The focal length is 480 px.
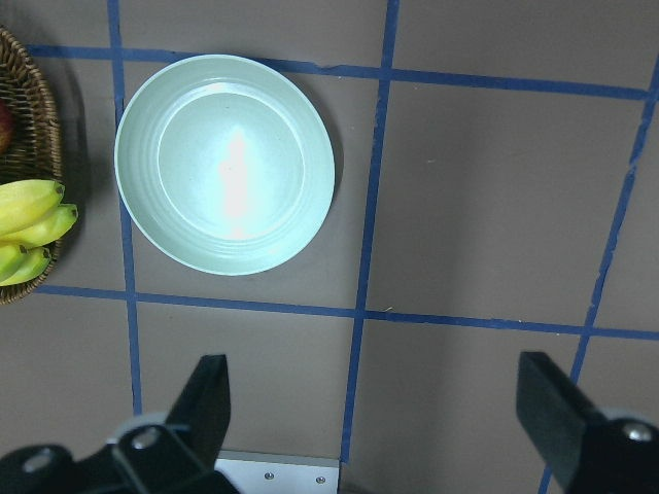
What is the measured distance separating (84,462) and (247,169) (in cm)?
36.3

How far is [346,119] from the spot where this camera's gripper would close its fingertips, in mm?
313

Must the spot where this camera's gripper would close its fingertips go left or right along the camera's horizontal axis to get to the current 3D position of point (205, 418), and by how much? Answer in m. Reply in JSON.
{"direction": "left", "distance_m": 0.044}

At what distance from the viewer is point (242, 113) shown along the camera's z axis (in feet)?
1.399

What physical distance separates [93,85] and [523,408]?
0.438 m

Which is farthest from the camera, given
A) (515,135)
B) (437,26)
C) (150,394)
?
(150,394)

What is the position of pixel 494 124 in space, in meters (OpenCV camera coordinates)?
(0.141, -0.109, 0.433)

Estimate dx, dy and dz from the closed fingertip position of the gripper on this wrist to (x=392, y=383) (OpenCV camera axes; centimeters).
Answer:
(4.8, 11.2, 36.6)

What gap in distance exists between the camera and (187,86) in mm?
414

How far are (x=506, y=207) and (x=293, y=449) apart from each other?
358 millimetres

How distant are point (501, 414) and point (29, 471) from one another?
1.734 feet

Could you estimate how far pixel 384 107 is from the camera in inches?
16.92

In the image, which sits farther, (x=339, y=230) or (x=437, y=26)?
(x=339, y=230)

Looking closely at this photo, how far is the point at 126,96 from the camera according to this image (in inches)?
16.93

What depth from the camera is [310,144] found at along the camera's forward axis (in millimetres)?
428

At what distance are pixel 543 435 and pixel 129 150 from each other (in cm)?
40.7

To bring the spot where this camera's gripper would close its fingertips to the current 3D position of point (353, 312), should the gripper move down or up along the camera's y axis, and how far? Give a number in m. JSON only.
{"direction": "down", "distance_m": 0.030}

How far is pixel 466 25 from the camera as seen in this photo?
407 mm

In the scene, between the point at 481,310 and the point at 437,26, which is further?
the point at 481,310

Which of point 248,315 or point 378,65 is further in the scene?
point 248,315

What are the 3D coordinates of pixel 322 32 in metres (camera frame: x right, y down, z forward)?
(-0.013, -0.182, 0.410)

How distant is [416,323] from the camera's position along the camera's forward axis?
1.641 feet

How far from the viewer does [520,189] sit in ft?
1.485

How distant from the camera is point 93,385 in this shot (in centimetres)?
53.2

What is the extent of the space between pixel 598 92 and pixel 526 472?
426 mm

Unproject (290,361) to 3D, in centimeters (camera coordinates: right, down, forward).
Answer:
(-5.0, 12.5, 51.7)

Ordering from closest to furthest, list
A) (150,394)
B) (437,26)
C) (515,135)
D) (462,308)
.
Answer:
(437,26) → (515,135) → (462,308) → (150,394)
